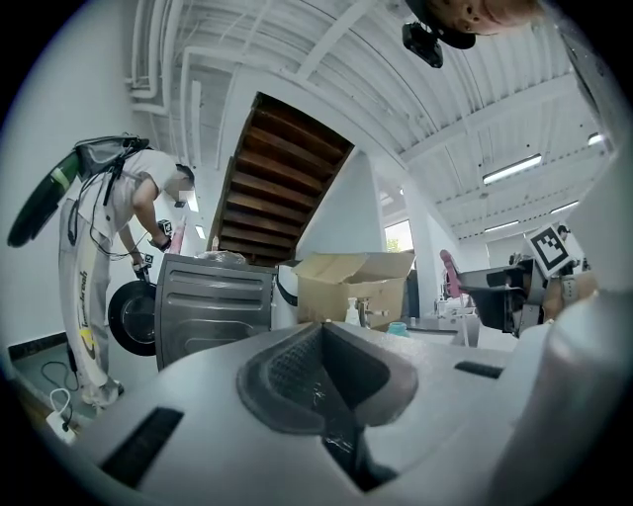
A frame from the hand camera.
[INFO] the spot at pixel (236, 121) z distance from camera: 1.11 m
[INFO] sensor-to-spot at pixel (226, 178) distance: 1.75 m
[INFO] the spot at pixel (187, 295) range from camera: 0.47 m
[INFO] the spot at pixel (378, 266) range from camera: 1.16 m
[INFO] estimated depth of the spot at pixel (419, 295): 1.59 m
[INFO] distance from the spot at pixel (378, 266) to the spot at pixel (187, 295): 1.23 m
